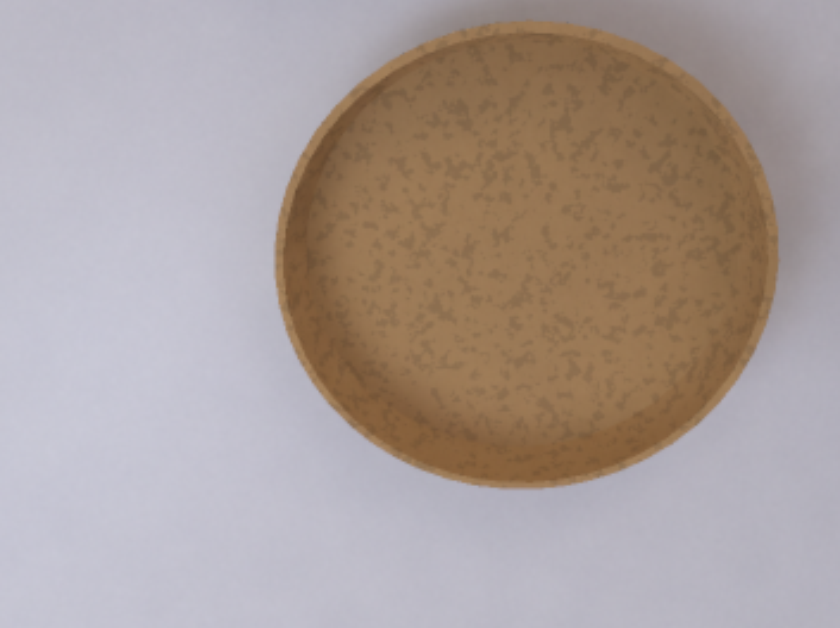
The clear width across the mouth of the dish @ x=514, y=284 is 0.097 m.
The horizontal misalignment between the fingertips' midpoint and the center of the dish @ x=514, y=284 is 0.038 m.
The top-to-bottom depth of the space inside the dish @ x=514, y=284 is 0.012 m.
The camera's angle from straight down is 24 degrees.
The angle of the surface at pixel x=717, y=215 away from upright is 90 degrees.
